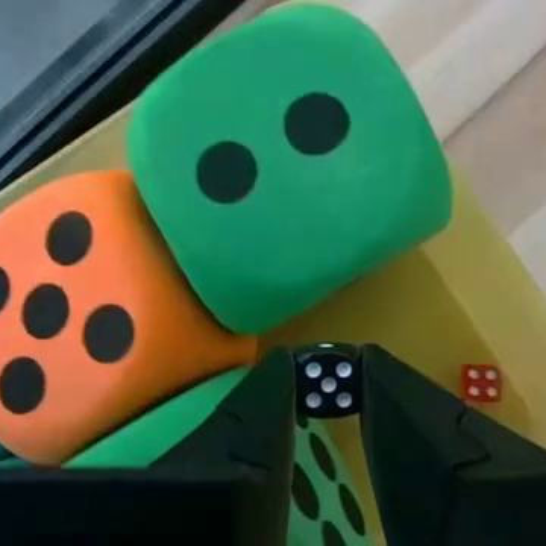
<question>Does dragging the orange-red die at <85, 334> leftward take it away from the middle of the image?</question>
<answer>Yes</answer>
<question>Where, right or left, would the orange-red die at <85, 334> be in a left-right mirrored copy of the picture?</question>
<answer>Right</answer>
